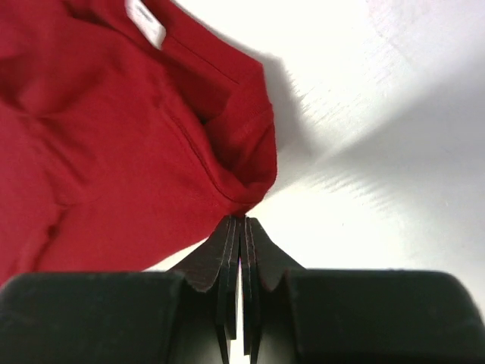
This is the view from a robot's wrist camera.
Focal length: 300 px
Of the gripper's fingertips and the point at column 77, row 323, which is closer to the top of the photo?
The gripper's fingertips
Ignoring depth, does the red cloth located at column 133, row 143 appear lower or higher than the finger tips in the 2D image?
Higher
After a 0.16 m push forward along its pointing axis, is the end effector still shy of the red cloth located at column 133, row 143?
Nope
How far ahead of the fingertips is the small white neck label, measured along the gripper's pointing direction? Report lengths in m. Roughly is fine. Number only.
0.10
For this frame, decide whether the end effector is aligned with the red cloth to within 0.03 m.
Nope
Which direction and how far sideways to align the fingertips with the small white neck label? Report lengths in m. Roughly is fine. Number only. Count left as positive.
+0.05
